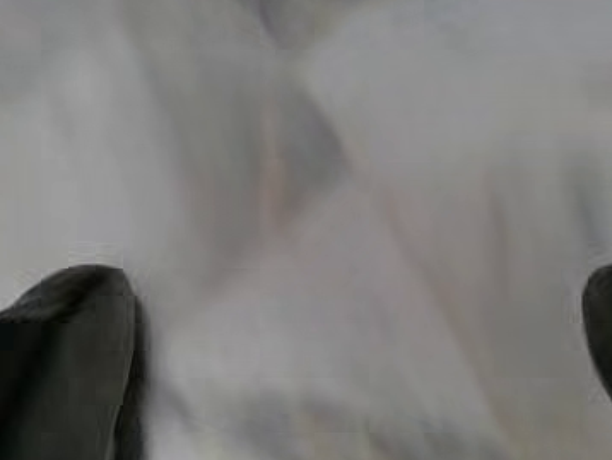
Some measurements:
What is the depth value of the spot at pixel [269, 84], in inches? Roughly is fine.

30 inches.

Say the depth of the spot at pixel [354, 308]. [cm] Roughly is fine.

68 centimetres.

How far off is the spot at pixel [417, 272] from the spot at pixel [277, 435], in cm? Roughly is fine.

21 centimetres.

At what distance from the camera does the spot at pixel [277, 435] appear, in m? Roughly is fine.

0.67 metres.

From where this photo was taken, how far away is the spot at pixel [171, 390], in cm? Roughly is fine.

69 centimetres.

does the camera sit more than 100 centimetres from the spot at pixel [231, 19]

No.

